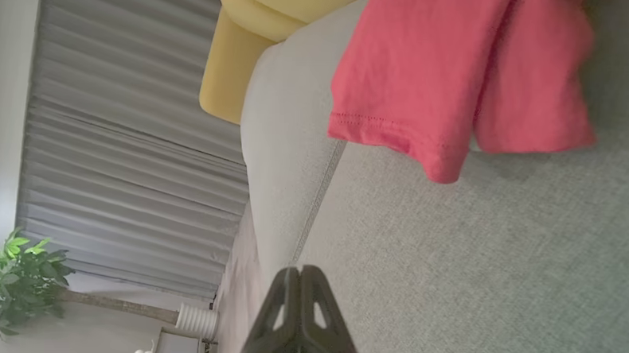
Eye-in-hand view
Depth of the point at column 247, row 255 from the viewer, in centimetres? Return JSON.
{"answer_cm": 300.4}
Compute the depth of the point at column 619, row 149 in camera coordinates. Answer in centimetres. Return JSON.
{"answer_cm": 13.8}
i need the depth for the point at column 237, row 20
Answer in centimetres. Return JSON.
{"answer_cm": 232.5}
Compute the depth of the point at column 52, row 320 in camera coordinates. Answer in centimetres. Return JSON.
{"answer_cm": 301.8}
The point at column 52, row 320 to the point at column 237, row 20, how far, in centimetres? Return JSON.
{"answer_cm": 280.8}
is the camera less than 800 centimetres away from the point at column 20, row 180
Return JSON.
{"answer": true}
